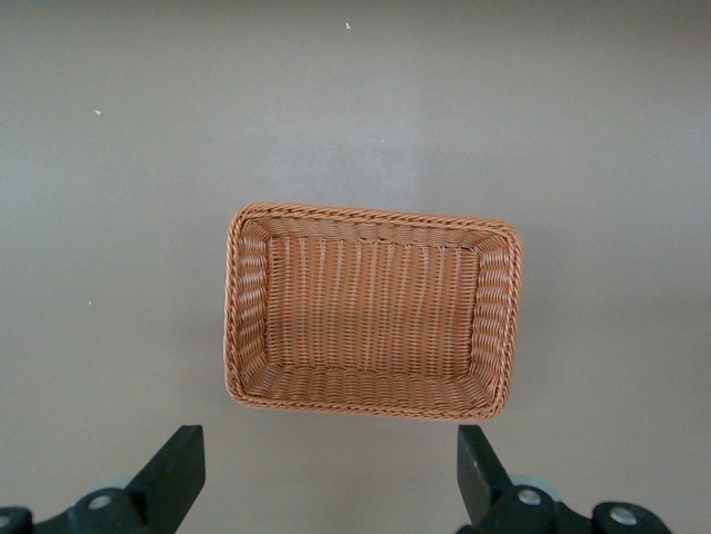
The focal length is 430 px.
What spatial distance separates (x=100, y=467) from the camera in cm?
58.3

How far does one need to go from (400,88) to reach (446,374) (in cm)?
37.3

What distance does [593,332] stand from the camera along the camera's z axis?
0.574 metres

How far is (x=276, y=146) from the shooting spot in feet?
1.787

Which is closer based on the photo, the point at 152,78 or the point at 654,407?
the point at 152,78

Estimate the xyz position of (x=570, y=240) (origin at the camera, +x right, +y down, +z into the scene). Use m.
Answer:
(0.277, -0.041, 0.561)

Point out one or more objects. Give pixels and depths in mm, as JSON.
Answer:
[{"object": "brown basket", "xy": [372, 216], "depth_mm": 495}]

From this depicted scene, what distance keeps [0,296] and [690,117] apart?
36.36 inches

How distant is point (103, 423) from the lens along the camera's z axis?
57.7cm

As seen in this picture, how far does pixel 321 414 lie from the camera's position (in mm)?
578

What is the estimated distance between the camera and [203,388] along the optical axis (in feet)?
1.883

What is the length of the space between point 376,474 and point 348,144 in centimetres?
44.3

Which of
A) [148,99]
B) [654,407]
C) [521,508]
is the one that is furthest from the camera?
[654,407]

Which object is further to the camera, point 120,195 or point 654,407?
point 654,407

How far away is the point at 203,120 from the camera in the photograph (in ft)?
1.772

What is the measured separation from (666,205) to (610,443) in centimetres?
32.9

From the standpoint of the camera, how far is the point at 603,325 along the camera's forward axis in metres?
0.573

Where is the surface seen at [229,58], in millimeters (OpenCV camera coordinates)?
(-161, -266, 533)
